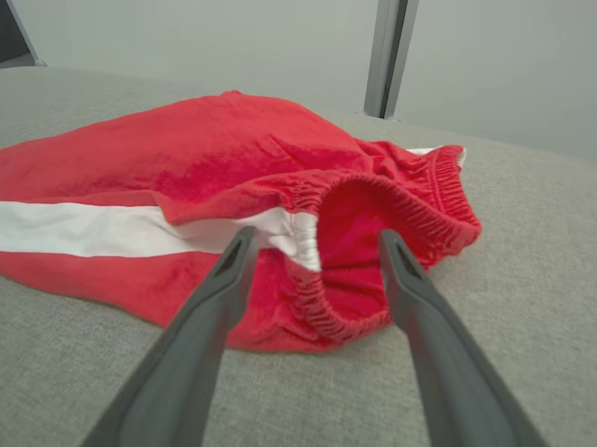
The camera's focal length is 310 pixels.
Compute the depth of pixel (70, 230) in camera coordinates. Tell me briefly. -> It's 17.4cm away.
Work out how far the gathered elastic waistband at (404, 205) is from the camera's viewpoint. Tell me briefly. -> Estimated at 12.7cm.
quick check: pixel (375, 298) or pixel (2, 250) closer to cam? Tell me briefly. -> Pixel (375, 298) is closer to the camera.
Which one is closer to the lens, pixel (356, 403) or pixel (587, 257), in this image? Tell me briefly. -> Going with pixel (356, 403).
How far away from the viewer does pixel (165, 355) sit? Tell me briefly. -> About 6.3cm from the camera.
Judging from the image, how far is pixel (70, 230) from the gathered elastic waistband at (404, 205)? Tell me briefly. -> It comes to 17.8cm.
